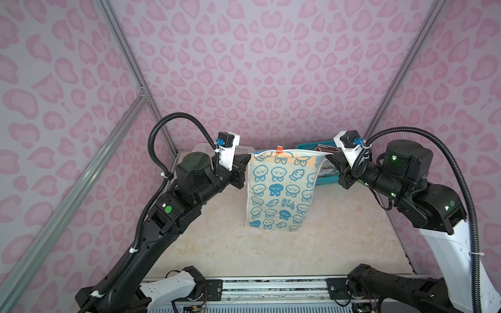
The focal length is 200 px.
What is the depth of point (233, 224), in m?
0.924
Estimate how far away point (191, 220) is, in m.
0.416
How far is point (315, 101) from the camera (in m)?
1.026
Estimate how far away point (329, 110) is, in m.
1.060
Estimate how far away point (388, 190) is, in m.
0.411
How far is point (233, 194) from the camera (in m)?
1.033
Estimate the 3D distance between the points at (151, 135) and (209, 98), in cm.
72.7
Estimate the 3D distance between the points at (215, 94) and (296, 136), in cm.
51.8
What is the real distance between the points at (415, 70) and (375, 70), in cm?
15.1
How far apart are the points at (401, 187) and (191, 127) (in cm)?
104.0
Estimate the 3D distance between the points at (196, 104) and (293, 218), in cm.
75.3
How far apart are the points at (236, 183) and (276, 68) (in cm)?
64.1
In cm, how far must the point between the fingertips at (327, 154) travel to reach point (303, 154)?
7.4
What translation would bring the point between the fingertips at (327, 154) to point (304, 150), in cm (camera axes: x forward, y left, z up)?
-2.5, 7.1, 1.0
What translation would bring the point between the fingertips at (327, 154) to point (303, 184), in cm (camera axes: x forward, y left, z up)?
7.7, 5.0, -9.1
